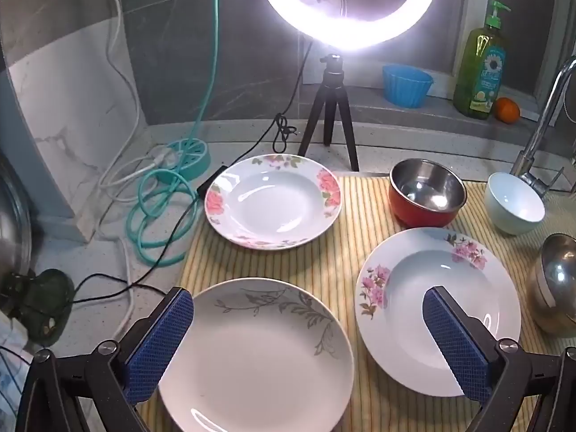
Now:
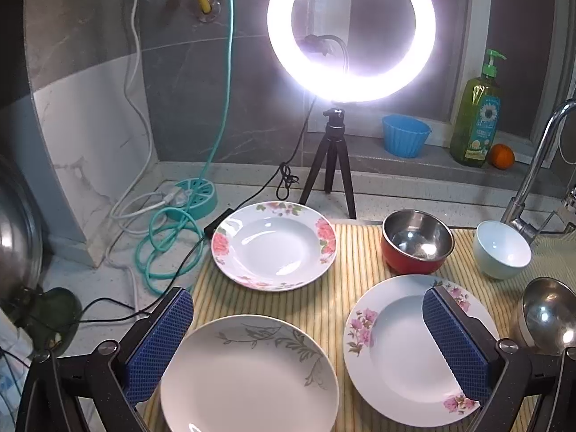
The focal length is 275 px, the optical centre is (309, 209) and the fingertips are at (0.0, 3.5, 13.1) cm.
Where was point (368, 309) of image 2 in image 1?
[380, 266]
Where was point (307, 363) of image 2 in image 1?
[316, 329]
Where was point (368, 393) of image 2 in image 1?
[384, 360]
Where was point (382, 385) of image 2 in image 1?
[399, 351]
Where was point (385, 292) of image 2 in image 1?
[396, 247]
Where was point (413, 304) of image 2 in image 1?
[427, 260]
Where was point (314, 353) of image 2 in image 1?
[323, 318]
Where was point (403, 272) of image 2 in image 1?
[413, 225]
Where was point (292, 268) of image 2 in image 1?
[294, 224]
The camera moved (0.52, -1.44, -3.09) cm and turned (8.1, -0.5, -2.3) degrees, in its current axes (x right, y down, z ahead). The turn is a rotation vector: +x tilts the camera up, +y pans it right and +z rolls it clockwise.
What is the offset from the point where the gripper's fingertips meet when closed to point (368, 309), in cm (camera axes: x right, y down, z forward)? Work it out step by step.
In image 1: (380, 266)
Lens distortion: too large to triangulate
Depth by eye ≈ 29.8 cm
Right of the camera ≈ 6.8 cm
Down from the camera ≈ 11.6 cm
Offset = (right, down, depth) - fingertips = (6.8, 11.6, 29.8) - (0.0, 3.5, 13.1) = (6.8, 8.1, 16.7) cm
Would the fingertips close on that exact spot? no
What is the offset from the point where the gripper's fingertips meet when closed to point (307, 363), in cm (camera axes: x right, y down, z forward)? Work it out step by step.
In image 1: (316, 329)
Lens distortion: too large to triangulate
Depth by eye ≈ 25.4 cm
Right of the camera ≈ -0.2 cm
Down from the camera ≈ 16.0 cm
Offset = (right, down, depth) - fingertips = (-0.2, 16.0, 25.4) - (0.0, 3.5, 13.1) = (-0.2, 12.5, 12.3) cm
Would the fingertips close on that exact spot? no
